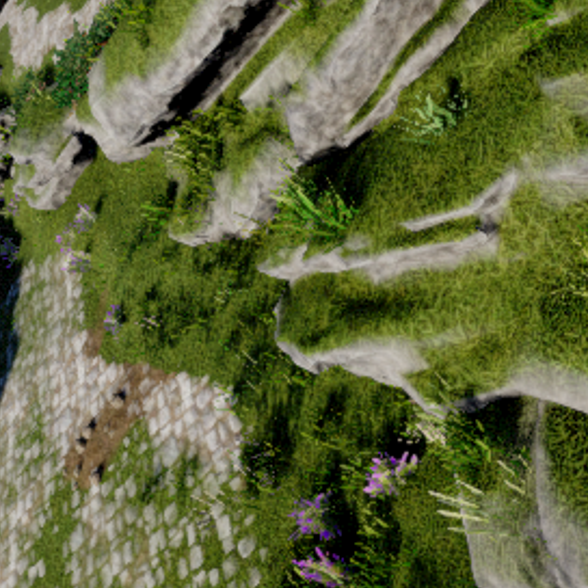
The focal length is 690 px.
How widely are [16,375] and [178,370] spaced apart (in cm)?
666

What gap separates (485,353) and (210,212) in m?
7.74

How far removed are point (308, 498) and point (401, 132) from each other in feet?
17.2

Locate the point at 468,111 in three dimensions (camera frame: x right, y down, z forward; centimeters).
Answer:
(179, -191, 717)

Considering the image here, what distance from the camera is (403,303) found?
749 cm

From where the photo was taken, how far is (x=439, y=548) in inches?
318

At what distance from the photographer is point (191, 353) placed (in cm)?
1299

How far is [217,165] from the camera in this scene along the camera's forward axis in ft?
41.2

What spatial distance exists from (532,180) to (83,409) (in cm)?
1132

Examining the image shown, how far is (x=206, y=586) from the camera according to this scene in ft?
34.7

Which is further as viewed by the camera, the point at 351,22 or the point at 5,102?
the point at 5,102

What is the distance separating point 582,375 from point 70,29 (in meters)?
17.9

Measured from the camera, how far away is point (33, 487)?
586 inches

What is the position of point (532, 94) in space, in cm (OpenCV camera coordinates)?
(221, -188, 646)

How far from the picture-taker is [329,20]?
9873 millimetres

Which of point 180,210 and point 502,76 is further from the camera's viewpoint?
point 180,210

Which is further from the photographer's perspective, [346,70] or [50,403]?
[50,403]

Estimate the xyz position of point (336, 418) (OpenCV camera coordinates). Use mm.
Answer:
(586, 1759, 10141)

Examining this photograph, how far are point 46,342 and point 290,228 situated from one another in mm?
9885

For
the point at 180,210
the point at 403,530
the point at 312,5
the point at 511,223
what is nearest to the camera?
the point at 511,223

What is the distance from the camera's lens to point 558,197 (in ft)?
20.4

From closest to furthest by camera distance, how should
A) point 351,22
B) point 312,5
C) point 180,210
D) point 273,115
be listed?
point 351,22, point 312,5, point 273,115, point 180,210

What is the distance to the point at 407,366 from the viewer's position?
757 centimetres
